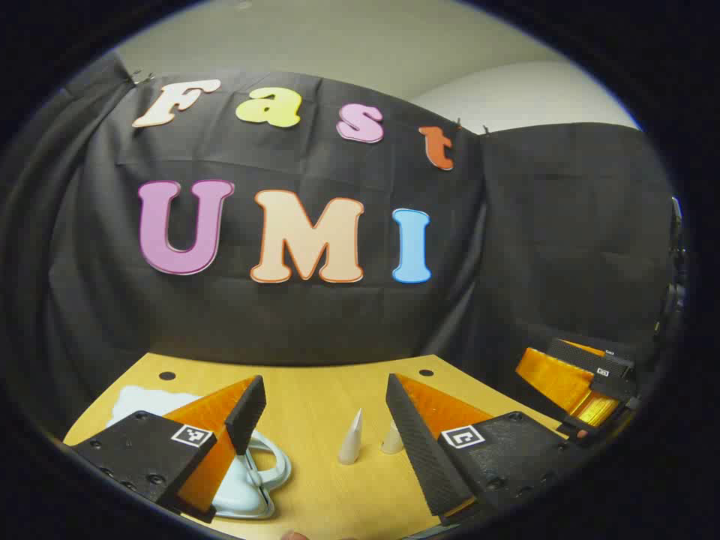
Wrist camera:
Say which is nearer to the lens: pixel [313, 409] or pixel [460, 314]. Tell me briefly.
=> pixel [313, 409]
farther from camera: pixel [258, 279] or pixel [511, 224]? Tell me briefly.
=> Probably pixel [511, 224].
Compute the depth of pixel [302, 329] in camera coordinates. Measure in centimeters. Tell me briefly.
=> The depth is 67.7 cm.
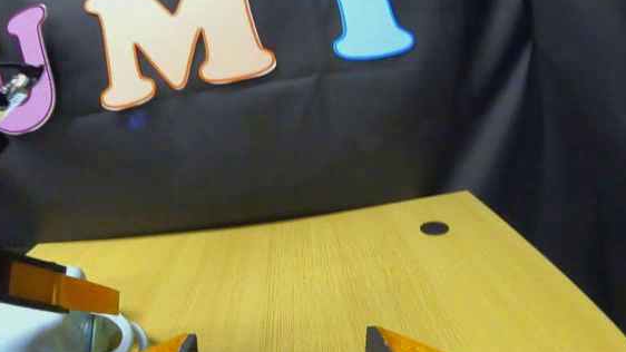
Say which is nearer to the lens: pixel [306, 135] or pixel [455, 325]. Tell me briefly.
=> pixel [455, 325]
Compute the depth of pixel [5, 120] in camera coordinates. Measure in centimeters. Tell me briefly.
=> The depth is 59.4 cm.
